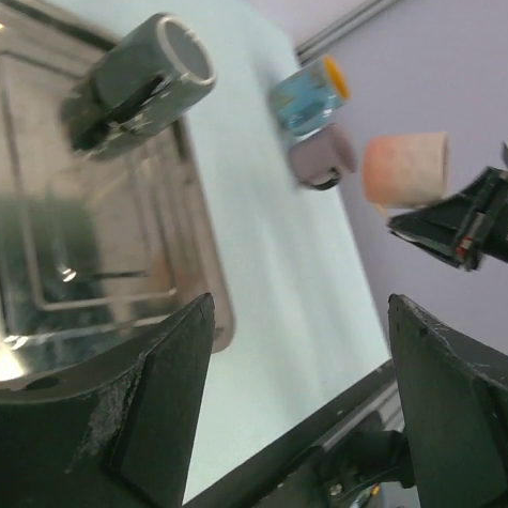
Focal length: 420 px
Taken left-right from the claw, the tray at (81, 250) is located 18 cm to the left.
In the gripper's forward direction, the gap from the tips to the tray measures 14 cm.
